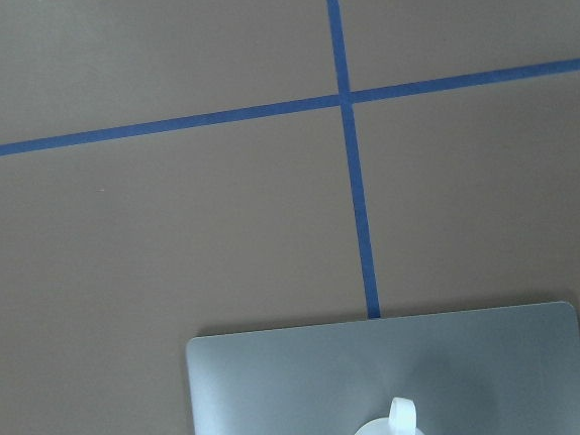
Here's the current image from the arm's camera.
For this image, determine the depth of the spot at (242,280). Approx. 39.6 cm.
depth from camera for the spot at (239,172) Approx. 40.2 cm.
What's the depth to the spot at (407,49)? Approx. 37.9 cm.
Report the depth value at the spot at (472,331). Approx. 35.4 cm.
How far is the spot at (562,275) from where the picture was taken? Approx. 34.7 cm.
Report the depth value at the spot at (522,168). Approx. 35.7 cm.
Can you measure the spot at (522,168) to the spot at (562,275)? Approx. 8.4 cm.
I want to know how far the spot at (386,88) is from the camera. Approx. 38.1 cm.
